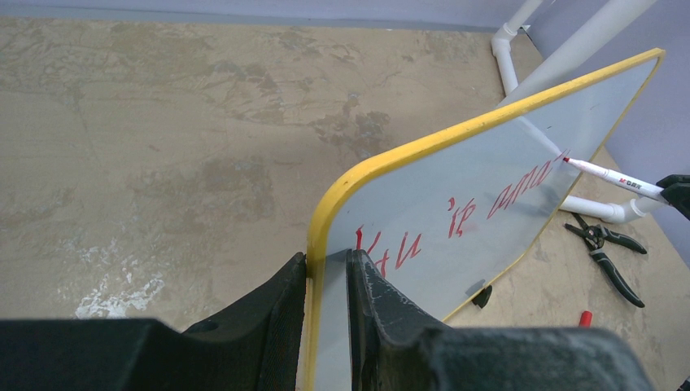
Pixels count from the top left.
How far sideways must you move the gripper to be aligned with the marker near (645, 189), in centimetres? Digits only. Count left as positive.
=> -23.7
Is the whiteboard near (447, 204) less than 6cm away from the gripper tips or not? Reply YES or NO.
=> NO
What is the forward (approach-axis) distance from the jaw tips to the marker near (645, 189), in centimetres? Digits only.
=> 10.2
